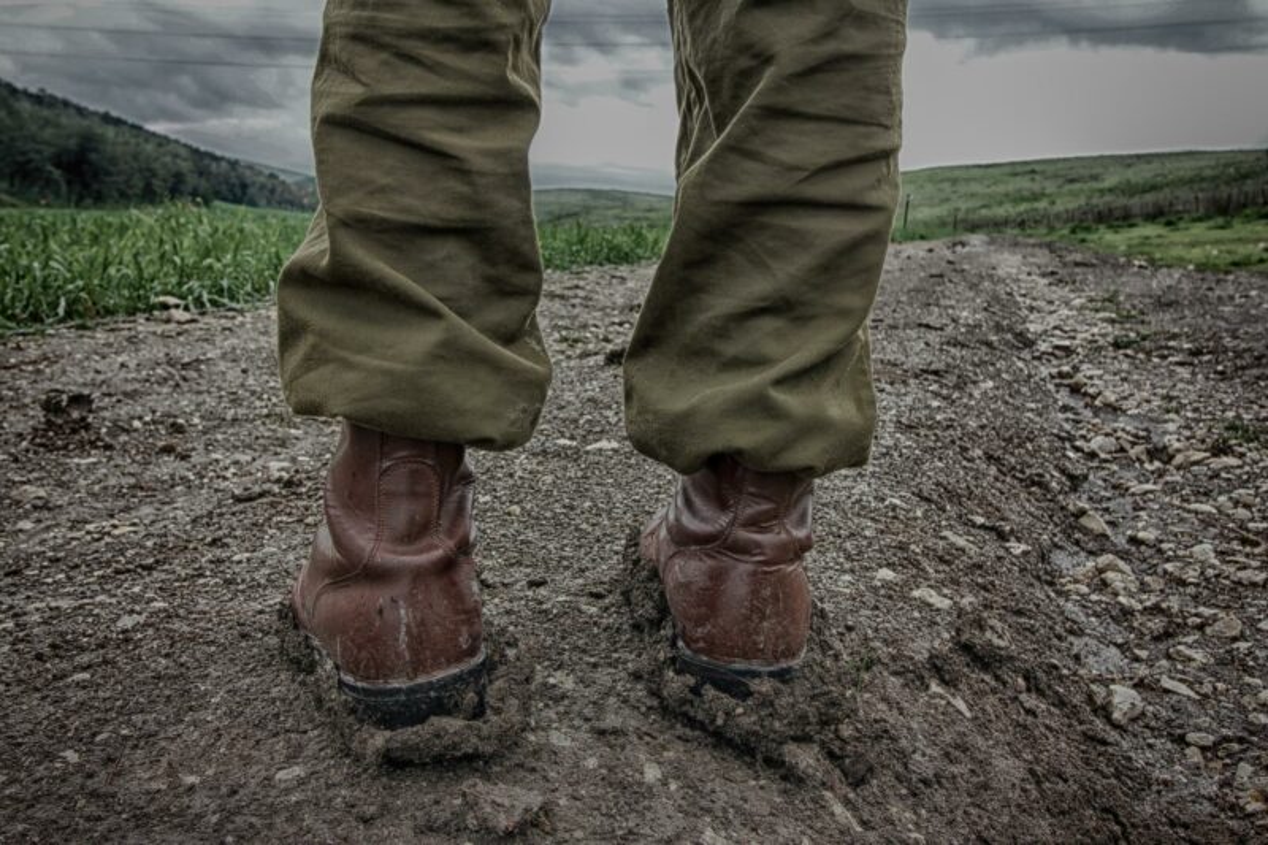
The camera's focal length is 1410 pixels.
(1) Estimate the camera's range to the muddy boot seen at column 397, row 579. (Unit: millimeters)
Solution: It's 767 millimeters away.
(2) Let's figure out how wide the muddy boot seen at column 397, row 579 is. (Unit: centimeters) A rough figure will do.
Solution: My estimate is 10 centimeters.
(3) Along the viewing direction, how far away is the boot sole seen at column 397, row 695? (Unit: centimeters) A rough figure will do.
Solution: Roughly 77 centimeters from the viewpoint.
